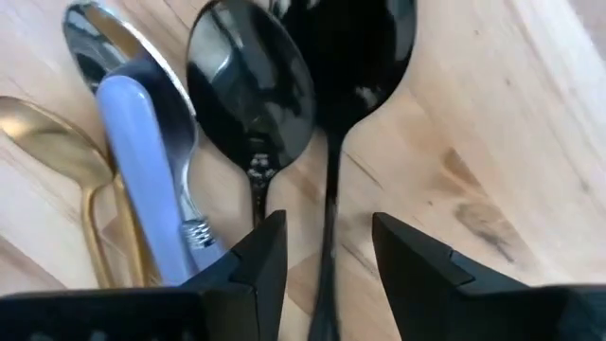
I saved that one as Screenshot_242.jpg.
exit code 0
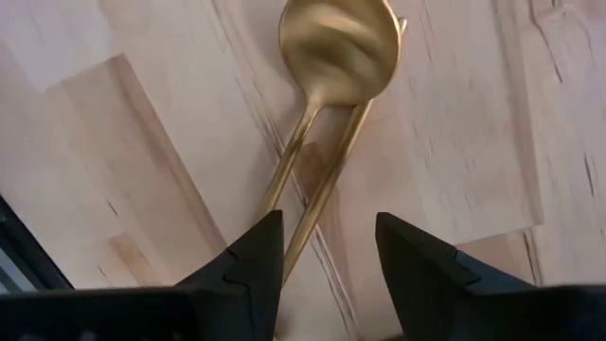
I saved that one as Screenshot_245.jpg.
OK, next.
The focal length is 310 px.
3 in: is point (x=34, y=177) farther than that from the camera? yes
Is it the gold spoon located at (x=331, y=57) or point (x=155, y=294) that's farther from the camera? the gold spoon located at (x=331, y=57)
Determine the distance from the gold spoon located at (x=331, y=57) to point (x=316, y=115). 0.9 in
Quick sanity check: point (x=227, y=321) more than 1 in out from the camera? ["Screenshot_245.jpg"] yes
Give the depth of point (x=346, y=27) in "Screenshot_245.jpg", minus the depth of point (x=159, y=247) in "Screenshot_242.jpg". -0.8 in
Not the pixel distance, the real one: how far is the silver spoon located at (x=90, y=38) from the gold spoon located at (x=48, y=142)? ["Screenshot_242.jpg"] 1.8 in
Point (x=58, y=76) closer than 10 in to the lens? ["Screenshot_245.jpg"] yes
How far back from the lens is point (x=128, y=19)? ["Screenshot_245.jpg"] 4.3 in
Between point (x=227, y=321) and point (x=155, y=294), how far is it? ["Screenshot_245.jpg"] 0.6 in
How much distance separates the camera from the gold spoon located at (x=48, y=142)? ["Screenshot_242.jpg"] 4.4 in
